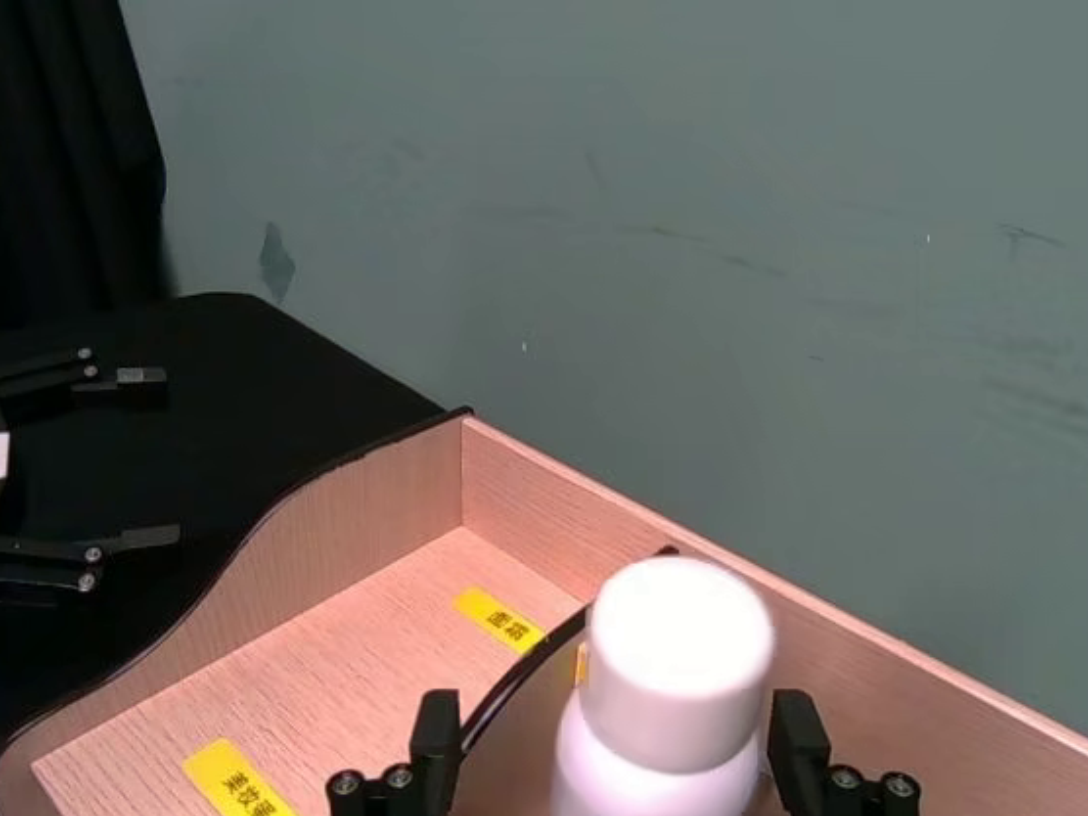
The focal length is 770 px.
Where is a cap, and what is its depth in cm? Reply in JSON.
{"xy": [683, 640], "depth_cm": 14.0}
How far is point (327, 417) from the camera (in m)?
0.584
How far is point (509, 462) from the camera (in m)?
0.301
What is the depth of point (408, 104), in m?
0.520
